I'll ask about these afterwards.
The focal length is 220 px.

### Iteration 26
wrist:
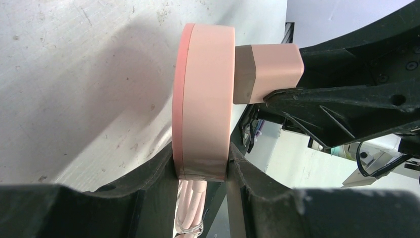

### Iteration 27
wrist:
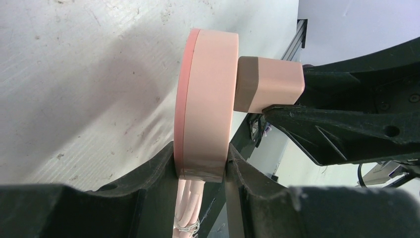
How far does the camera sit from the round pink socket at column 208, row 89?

0.102 m

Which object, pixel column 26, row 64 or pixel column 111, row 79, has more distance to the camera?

pixel column 111, row 79

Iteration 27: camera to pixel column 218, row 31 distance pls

0.120 m

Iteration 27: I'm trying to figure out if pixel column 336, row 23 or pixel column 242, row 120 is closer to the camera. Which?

pixel column 242, row 120

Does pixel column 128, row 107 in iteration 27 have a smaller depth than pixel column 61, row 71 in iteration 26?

nope

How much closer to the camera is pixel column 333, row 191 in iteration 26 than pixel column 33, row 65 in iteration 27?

0.086 m

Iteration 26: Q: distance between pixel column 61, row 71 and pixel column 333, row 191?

0.137 m

